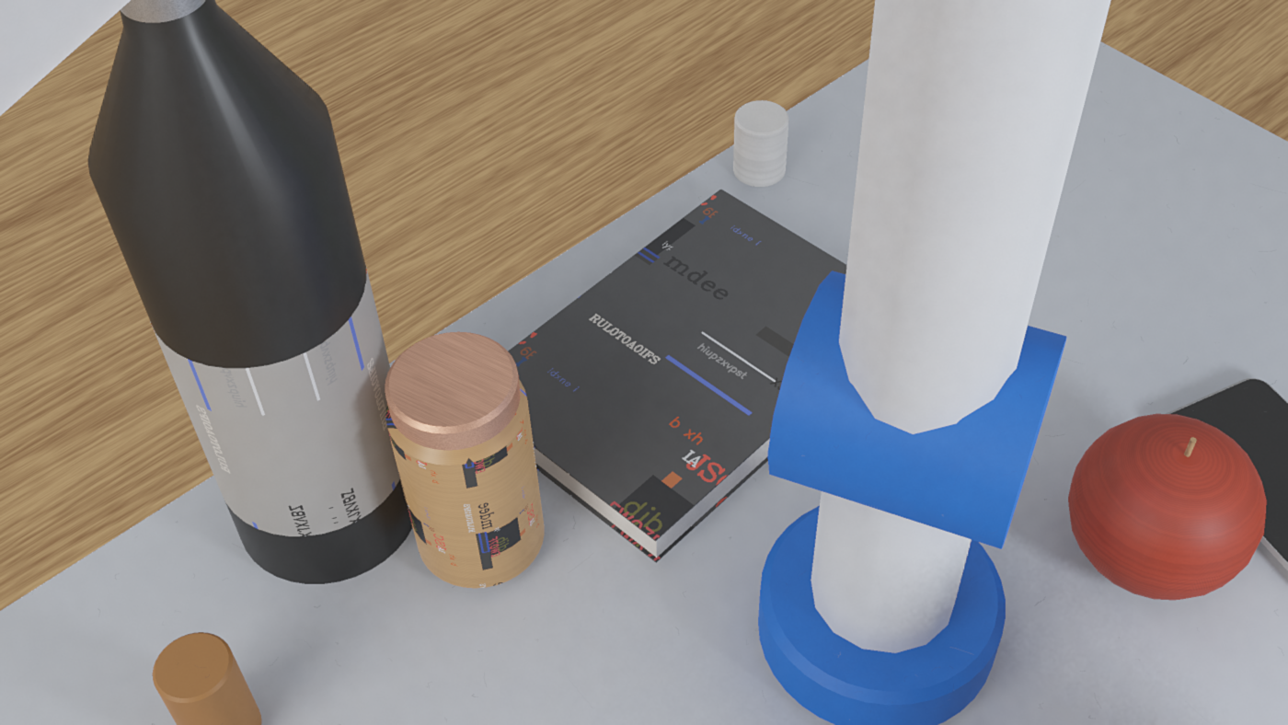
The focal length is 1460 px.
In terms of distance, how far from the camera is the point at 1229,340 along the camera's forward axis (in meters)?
0.77

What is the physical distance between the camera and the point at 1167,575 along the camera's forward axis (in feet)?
2.04

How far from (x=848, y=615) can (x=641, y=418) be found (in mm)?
163

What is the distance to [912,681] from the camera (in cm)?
60.3

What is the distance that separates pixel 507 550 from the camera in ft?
2.15

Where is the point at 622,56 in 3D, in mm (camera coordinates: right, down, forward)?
(-32, -456, 2175)

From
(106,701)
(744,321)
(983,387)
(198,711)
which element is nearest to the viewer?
(983,387)

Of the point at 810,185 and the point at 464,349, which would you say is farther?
the point at 810,185

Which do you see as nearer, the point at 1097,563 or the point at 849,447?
the point at 849,447

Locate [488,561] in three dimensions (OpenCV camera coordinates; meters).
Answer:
(-0.070, 0.090, 0.657)

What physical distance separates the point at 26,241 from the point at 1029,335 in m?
1.73

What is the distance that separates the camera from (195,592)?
68.1 centimetres

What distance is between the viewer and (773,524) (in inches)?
27.47

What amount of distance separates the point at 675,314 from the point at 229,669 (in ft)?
0.96

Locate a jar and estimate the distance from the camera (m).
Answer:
(465, 458), 0.600 m

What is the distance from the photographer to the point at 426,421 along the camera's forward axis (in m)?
0.59

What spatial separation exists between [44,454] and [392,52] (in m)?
0.82

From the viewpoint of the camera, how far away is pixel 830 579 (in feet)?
1.96
